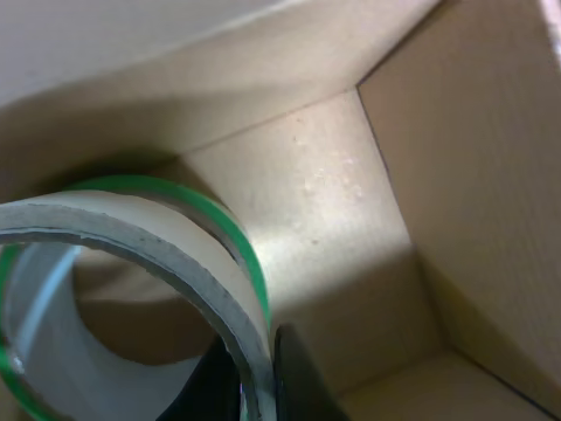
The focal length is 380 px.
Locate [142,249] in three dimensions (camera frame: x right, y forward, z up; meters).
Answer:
(-0.025, 0.067, -0.007)

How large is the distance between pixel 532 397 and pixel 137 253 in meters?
0.14

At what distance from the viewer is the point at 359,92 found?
17.8cm

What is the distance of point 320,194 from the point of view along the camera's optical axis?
0.18 meters

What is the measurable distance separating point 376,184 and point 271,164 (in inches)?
1.97

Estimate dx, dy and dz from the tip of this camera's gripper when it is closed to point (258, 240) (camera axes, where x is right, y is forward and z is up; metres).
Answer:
(-0.002, 0.076, 0.020)

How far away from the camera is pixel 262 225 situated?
17.1 cm

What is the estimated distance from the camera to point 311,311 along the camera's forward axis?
0.571 ft

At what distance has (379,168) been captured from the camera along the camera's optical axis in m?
0.18

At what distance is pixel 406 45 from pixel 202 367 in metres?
0.12

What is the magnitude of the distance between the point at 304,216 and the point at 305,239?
1.0 centimetres

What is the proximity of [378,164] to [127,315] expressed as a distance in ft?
0.42

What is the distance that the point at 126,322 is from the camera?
15.4 cm

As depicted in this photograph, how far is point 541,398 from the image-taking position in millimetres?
133

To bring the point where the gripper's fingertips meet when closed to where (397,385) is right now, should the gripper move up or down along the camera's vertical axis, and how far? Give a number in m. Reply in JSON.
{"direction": "down", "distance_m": 0.044}

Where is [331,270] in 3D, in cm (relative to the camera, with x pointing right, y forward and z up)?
(2.3, 17.6, -2.7)

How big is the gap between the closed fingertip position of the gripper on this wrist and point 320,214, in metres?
0.09

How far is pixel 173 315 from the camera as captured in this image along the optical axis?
0.16 meters

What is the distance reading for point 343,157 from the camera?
178 millimetres

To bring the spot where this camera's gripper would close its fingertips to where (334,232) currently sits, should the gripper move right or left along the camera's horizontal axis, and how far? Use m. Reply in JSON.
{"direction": "right", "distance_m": 0.033}

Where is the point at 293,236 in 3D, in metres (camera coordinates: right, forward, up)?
(0.006, 0.174, -0.012)

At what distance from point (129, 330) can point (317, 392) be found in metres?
0.12
